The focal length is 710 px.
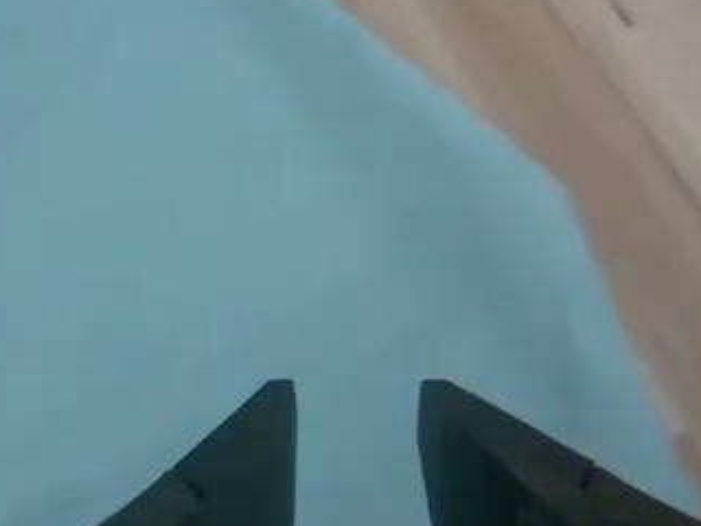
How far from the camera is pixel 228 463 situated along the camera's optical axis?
0.074 metres

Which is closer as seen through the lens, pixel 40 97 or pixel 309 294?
pixel 309 294

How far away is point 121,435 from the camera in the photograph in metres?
0.151

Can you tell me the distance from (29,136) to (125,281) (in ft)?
0.168

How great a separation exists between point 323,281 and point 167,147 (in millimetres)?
55

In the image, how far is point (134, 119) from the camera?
185mm

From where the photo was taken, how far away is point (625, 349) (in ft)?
0.539

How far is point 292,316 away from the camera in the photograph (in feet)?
0.537

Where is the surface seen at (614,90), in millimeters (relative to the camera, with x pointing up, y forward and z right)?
(45, 195, 69)

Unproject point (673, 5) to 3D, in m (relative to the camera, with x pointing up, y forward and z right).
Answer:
(0.072, 0.208, 0.089)

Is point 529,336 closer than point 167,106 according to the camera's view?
Yes

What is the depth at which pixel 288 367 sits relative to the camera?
0.518 ft

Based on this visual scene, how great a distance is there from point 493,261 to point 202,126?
3.21 inches

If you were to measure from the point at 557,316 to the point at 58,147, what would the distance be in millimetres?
131

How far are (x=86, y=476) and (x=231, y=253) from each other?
0.060m

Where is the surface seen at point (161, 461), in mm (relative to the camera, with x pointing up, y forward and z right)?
(-42, 148, -41)

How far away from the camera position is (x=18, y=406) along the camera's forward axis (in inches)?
6.01

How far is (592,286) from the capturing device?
0.170 meters

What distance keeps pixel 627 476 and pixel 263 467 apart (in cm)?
10.5

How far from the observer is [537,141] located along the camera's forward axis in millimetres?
187
